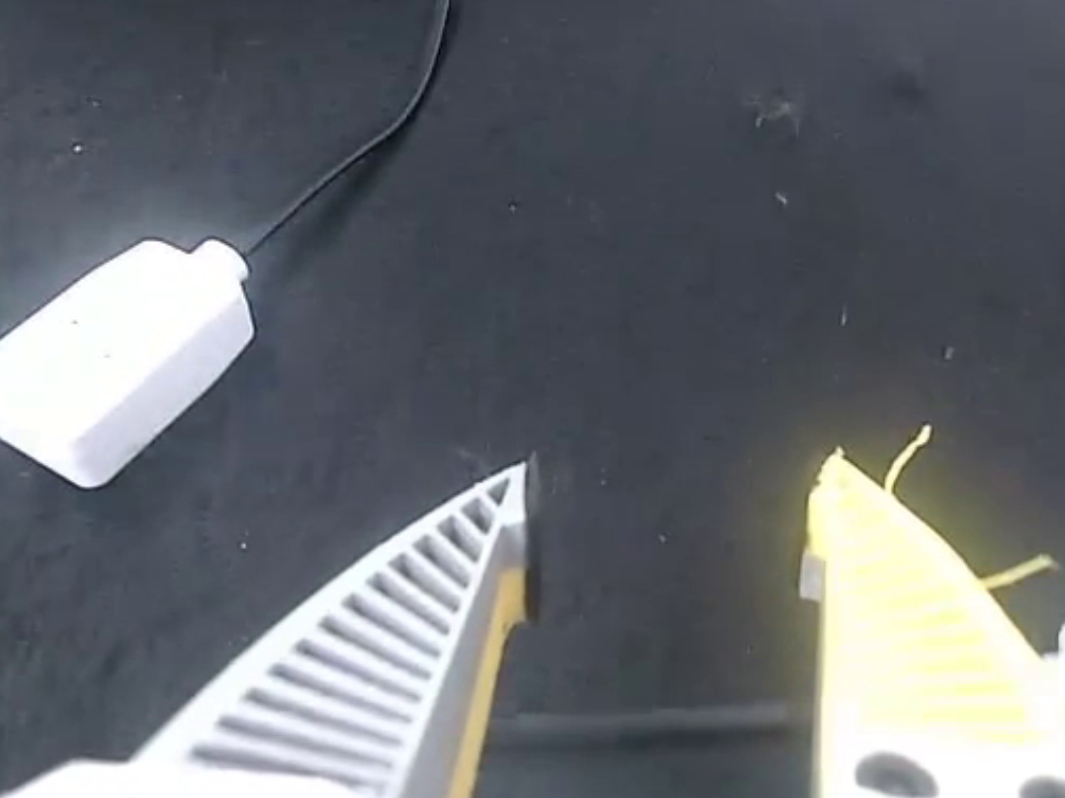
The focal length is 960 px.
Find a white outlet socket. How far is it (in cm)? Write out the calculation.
Location: (115, 356)
Opposite edges: (68, 288), (181, 414)
Apparent size = sqrt((181 - 68)^2 + (414 - 288)^2) = 169 px
Physical size: about 3.3 cm
Depth = focal length * physical size / apparent size = 960 * 3.3 / 169 = 18.7 cm
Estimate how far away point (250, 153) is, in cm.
25.4
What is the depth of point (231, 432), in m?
0.203
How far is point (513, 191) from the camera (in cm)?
25.3
